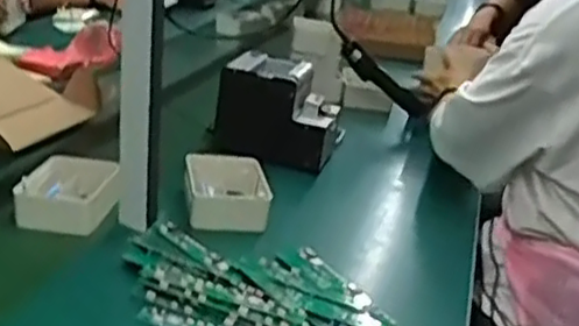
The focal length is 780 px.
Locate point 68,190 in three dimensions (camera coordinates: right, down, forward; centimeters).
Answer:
(-30.2, 3.7, 105.8)

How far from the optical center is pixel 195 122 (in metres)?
1.403

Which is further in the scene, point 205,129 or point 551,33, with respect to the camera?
point 205,129

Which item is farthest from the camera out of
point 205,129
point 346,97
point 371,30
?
point 371,30

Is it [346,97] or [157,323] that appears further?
[346,97]

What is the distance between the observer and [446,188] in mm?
1265

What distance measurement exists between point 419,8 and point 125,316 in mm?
2139

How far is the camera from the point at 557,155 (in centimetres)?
109.2

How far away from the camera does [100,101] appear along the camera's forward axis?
1469 mm

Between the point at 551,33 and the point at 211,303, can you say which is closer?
the point at 211,303

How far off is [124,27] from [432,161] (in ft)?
1.797

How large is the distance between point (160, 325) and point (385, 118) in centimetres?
97.4

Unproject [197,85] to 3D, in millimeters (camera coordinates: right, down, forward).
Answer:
(-157, -132, 1328)

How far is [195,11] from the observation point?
2622mm

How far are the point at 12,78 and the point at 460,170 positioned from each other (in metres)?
0.835

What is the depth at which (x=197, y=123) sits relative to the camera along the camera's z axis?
139.7 centimetres

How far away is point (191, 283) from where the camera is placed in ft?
2.772

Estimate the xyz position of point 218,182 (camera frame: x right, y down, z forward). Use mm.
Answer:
(-103, 28, 1130)

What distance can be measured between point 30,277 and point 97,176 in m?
0.163

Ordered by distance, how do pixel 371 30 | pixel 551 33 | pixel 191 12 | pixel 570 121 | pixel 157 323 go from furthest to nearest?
pixel 191 12, pixel 371 30, pixel 570 121, pixel 551 33, pixel 157 323

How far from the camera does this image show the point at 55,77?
162.6 centimetres

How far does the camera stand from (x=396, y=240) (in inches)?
45.08

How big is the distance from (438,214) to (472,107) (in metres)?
0.186
